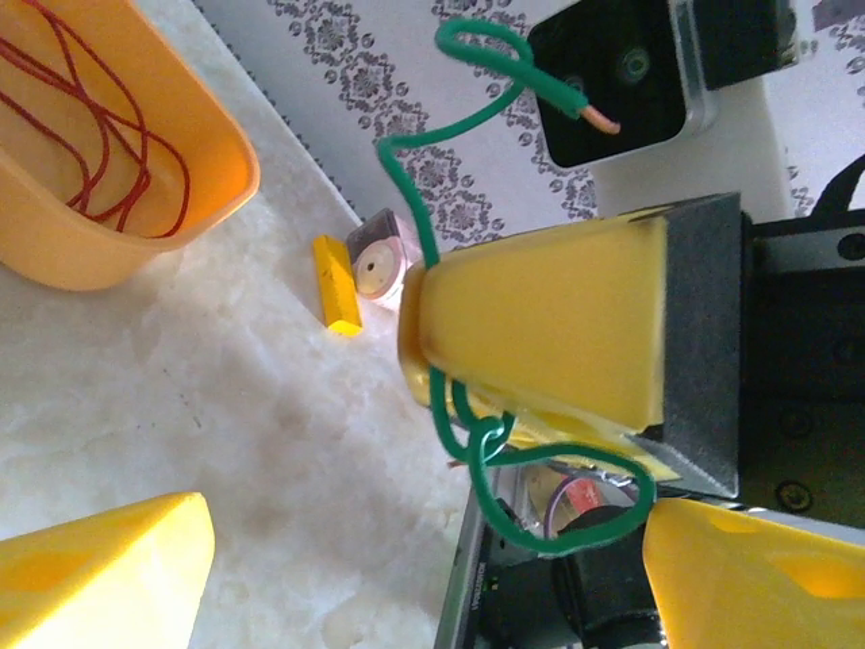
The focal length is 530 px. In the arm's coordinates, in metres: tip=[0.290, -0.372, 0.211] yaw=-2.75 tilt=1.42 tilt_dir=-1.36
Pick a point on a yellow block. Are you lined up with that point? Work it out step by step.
Yellow block: pixel (335, 284)
Spot straight below the gripper: (428, 523)
Offset right in the image ≈ 0.079 m, ignoring height (the point only appears left of the landing spot because of the viewpoint)
Offset up in the image ≈ 0.312 m
Image right, in the arm's axes = (cos(yaw), sin(yaw)) = (cos(-2.75), sin(-2.75)) = (-0.924, -0.382)
Image up, in the arm's axes = (-sin(yaw), cos(yaw)) = (0.382, -0.924)
Move = offset right × image right + offset up × image up = 0.079 × (-0.924, -0.382) + 0.312 × (0.382, -0.924) = (0.046, -0.318) m
New position = tip + move = (0.290, -0.372) + (0.046, -0.318) = (0.336, -0.690) m
Distance to move = √(0.046² + (-0.318)²) = 0.321 m
Lined up (within 0.02 m)? 0.321 ≥ 0.02, so no
